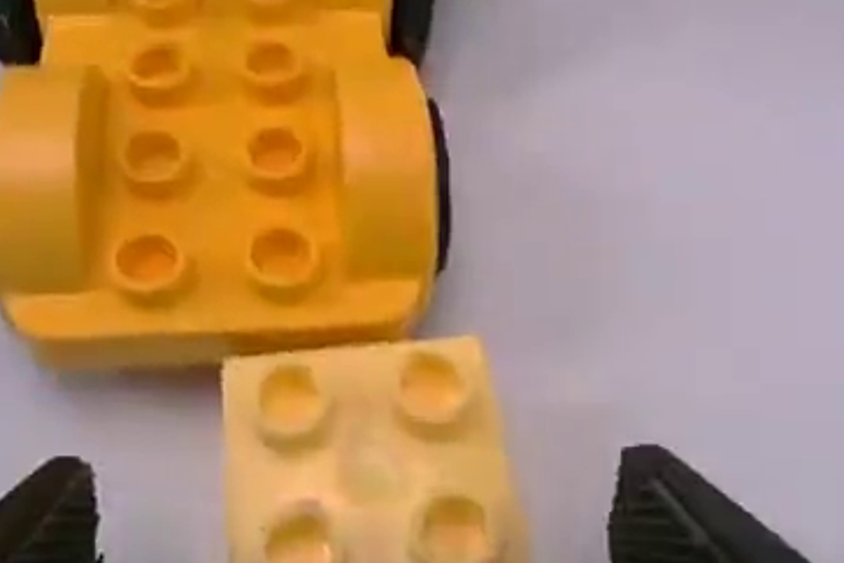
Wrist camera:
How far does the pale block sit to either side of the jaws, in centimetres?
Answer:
From here, 0.2 centimeters to the right.
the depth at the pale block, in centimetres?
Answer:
Maybe 9.4 centimeters.
